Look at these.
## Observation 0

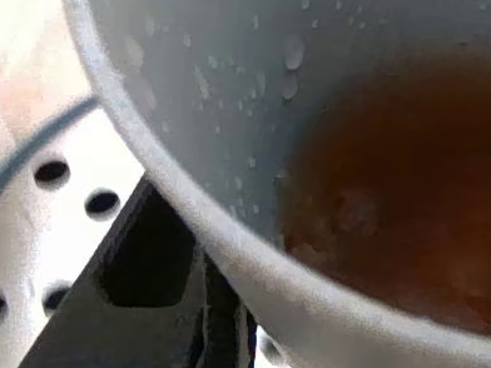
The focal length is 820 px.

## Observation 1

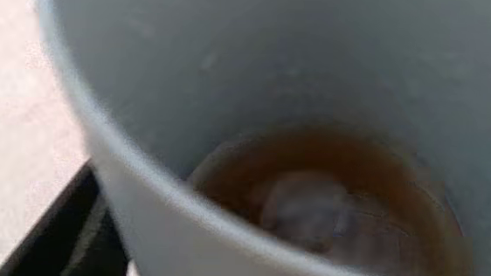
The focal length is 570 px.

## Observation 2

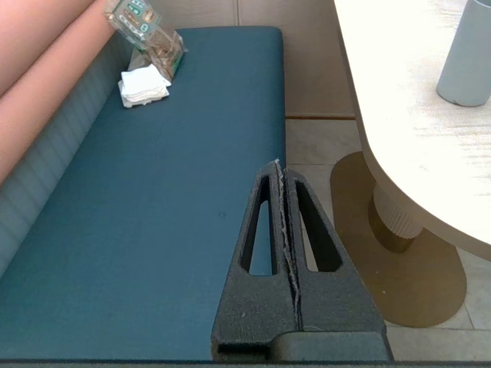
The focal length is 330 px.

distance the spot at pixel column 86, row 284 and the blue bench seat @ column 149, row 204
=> Somewhere around 19.5cm.
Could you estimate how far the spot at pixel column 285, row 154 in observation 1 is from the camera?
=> It's about 12.3cm away.
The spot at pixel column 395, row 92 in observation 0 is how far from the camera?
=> Its depth is about 11.1cm.
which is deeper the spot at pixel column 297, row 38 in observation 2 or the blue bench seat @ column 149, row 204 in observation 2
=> The spot at pixel column 297, row 38 in observation 2, it's more distant.
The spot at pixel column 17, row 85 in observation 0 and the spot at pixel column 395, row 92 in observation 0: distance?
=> I'd say 20.5cm.
